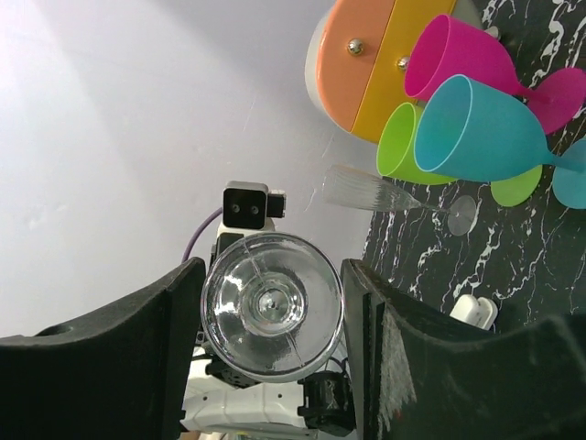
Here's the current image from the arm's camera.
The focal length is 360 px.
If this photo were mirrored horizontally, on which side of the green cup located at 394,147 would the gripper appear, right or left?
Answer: Right.
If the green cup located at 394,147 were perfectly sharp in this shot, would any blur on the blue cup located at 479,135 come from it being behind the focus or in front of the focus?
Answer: In front of the focus.
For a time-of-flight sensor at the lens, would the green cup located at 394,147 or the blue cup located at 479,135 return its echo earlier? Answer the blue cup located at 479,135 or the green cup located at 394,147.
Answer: The blue cup.
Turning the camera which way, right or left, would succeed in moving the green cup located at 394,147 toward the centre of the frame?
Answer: Right.
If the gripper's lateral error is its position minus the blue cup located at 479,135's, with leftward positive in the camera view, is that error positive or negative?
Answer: Positive.
